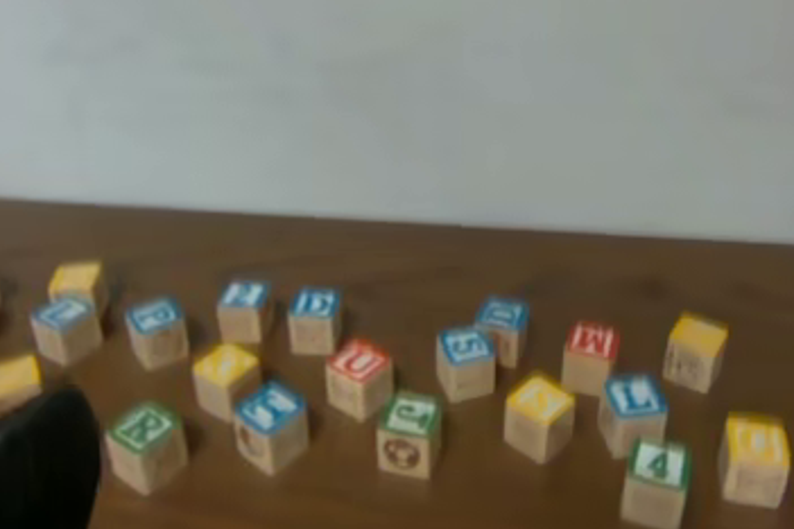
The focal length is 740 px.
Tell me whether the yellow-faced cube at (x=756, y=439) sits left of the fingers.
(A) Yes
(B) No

(B)

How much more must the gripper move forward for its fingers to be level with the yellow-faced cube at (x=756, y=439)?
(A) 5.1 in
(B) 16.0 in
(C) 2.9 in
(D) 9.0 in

(D)

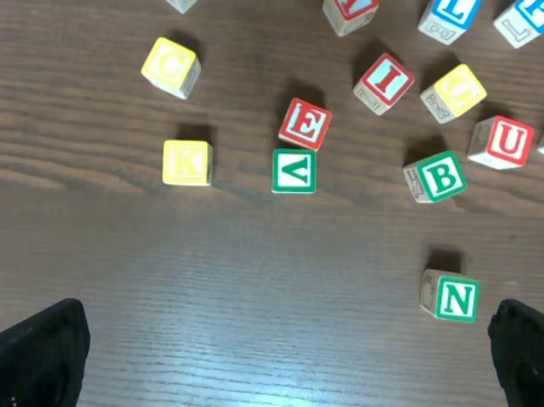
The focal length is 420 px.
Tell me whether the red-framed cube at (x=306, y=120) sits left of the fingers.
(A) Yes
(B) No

(B)

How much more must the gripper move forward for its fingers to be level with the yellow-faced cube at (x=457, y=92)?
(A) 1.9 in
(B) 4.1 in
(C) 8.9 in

(C)

